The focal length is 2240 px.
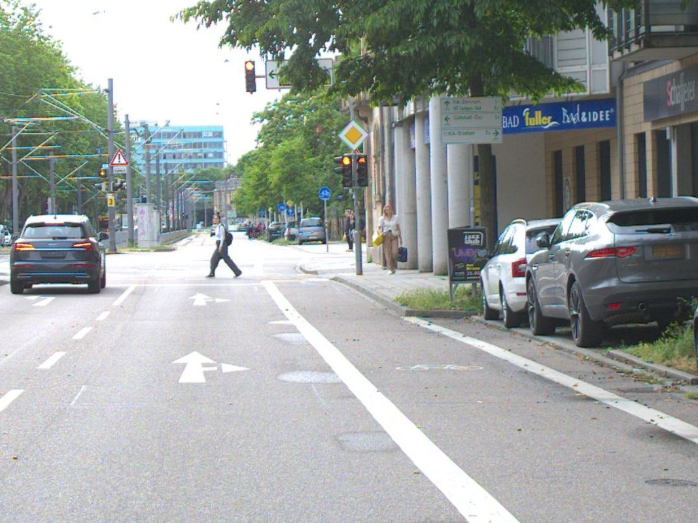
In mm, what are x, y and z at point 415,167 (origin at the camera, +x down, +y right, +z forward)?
(-2482, 1766, 59769)

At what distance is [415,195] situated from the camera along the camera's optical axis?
60.0m

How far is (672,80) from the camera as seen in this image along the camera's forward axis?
4538cm

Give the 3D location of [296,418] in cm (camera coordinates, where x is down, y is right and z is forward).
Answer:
(120, -41, 1718)

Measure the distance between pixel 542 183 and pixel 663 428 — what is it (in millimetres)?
43536

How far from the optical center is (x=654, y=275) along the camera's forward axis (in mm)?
25018

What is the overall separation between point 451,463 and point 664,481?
1571 millimetres

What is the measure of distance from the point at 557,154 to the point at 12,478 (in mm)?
47553

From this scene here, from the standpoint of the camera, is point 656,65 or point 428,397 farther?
point 656,65

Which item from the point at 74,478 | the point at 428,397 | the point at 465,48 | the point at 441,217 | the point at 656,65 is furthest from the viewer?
the point at 441,217

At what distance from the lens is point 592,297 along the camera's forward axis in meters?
26.3

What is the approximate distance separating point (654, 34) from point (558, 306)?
40.5ft

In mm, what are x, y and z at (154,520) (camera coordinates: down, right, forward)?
(1300, -986, 11323)

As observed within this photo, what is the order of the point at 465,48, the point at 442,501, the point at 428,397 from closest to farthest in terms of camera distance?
1. the point at 442,501
2. the point at 428,397
3. the point at 465,48

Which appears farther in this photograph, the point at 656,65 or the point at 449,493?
the point at 656,65

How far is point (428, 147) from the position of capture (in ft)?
195

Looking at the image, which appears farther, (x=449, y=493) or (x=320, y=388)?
(x=320, y=388)

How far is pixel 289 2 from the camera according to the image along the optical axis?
119 feet

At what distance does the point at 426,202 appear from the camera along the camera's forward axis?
59506 millimetres

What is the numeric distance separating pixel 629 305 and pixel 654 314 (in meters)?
0.50

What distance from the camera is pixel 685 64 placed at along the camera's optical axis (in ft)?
145

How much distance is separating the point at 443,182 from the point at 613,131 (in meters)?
5.49

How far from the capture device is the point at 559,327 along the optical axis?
28514 millimetres
